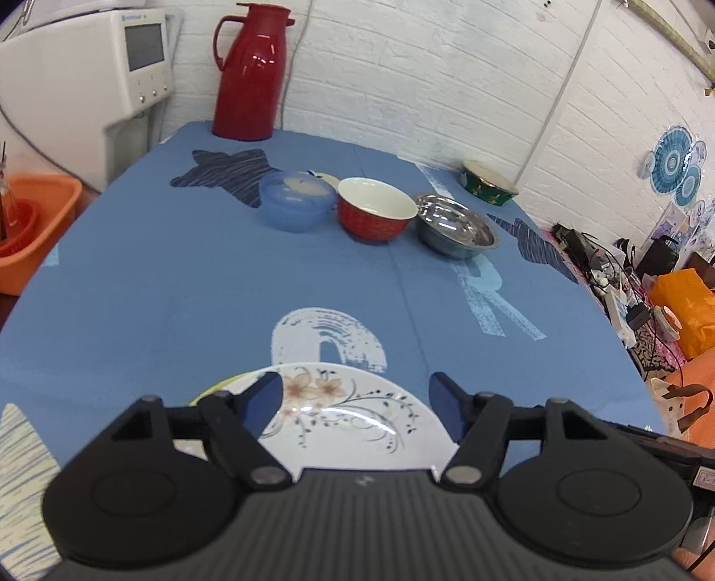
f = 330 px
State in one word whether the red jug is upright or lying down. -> Upright
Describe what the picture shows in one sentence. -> A black two-fingered gripper is in front of a floral white plate on a table with a blue patterned covering, with several bowls and a red jug further back near a white brick wall.
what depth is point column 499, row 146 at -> 79.3cm
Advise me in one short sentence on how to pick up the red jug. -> Grip it firmly by its side handle and keep it upright in case it holds liquid.
